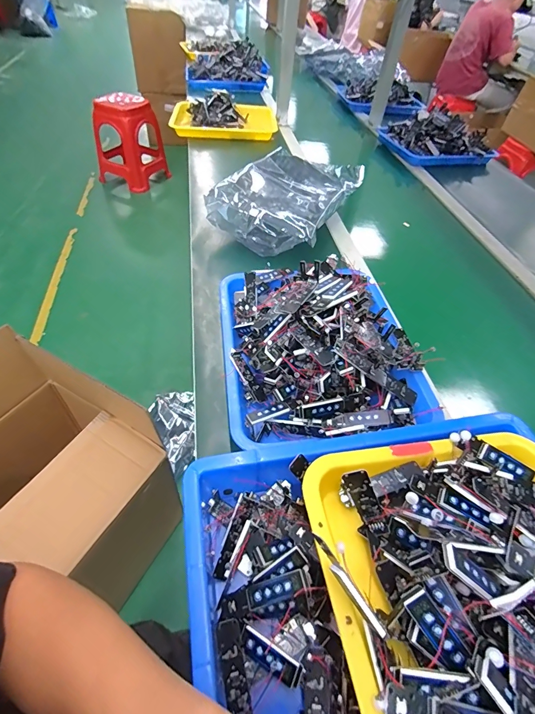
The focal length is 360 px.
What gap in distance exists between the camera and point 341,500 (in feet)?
1.069

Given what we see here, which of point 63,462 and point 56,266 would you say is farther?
point 56,266

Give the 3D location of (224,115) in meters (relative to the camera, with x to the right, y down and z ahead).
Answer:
(-0.137, -0.772, 1.139)

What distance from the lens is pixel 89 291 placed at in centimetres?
171.4

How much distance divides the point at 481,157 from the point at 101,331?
1570 mm

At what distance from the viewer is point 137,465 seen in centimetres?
73.3

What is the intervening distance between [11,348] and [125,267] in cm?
121.8

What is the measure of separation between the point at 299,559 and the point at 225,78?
1858mm

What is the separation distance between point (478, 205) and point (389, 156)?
1.140 feet

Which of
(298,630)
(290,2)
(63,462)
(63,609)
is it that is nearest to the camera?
(63,609)

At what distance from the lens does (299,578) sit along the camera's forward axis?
301mm

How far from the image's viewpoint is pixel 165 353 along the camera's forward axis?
1.514 meters

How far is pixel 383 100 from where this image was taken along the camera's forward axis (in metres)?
1.253

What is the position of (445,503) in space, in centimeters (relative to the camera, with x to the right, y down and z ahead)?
(15.0, 12.4, 30.1)

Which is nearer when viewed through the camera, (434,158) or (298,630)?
(298,630)

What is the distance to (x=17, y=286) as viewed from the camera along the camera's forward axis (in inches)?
69.75

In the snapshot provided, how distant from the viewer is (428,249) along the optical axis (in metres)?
1.206

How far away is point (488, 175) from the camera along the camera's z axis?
1.165m

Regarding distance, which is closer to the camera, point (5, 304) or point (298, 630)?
point (298, 630)

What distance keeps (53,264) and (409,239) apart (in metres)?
1.757

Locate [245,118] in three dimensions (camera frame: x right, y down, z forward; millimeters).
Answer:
(-77, -813, 1215)

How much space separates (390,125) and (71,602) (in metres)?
1.443

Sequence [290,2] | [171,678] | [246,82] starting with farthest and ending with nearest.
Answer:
[246,82], [290,2], [171,678]
